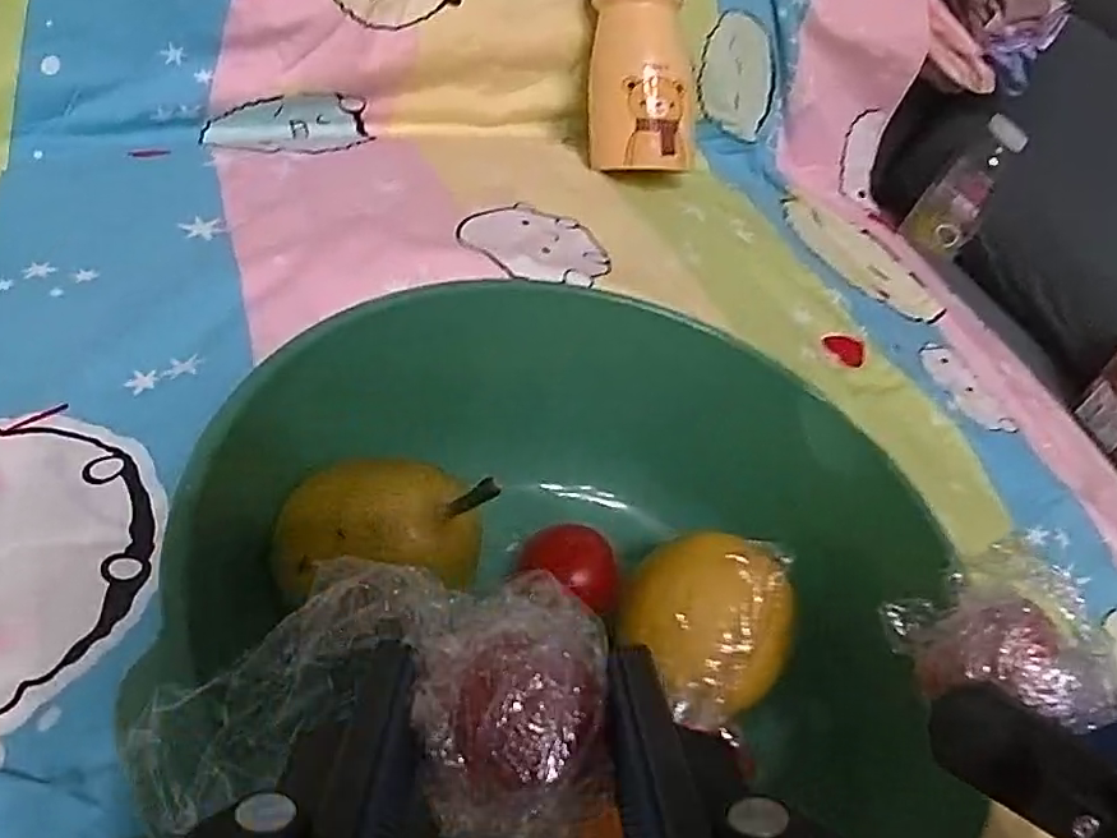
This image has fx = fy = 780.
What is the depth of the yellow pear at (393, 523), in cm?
19.7
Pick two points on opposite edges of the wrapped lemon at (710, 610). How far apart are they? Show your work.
True size ≈ 5.2 cm
Opposite edges: (661, 544), (770, 689)
Size in the image = √((770 - 661)² + (689 - 544)²) = 181 px
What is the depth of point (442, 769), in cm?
11.1
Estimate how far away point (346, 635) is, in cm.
12.4
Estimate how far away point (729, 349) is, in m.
0.24
